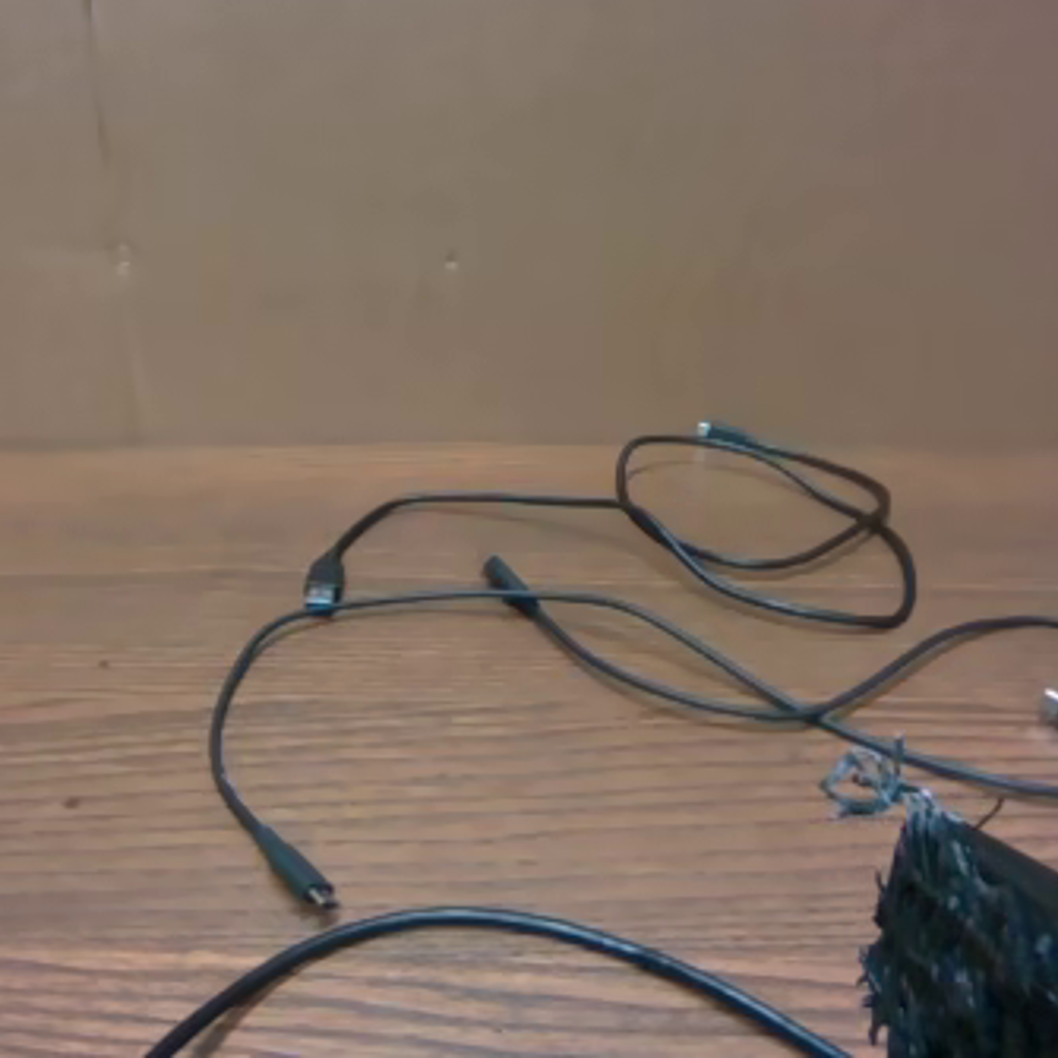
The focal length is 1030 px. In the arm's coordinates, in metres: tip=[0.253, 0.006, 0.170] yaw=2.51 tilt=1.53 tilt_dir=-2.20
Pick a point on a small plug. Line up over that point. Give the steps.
Small plug: at (292, 866)
Spot straight below the gripper: below the image
Error right in the image ≈ -0.034 m
Error up in the image ≈ 0.163 m
Image right, in the arm's axes = (cos(yaw), sin(yaw)) = (cos(2.51), sin(2.51)) = (-0.807, 0.590)
Image up, in the arm's axes = (-sin(yaw), cos(yaw)) = (-0.590, -0.807)
Move = error right × image right + error up × image up = -0.034 × (-0.807, 0.590) + 0.163 × (-0.590, -0.807) = (-0.069, -0.152) m
Goal = tip + move = (0.253, 0.006) + (-0.069, -0.152) = (0.184, -0.146) m
Length of the move = √((-0.069)² + (-0.152)²) = 0.167 m
Lined up already (within 0.02 m)? 0.167 ≥ 0.02, so no
